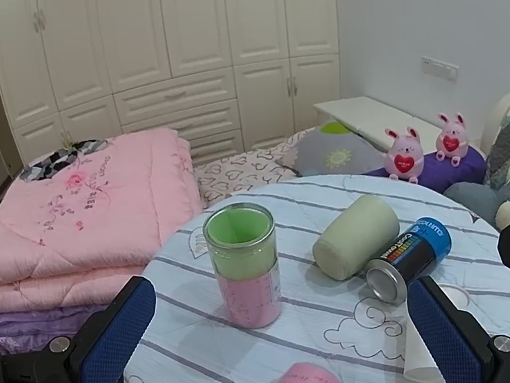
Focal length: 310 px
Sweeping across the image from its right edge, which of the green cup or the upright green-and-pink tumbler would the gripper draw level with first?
the green cup
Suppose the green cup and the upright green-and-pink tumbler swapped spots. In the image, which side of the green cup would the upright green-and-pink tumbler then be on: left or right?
right
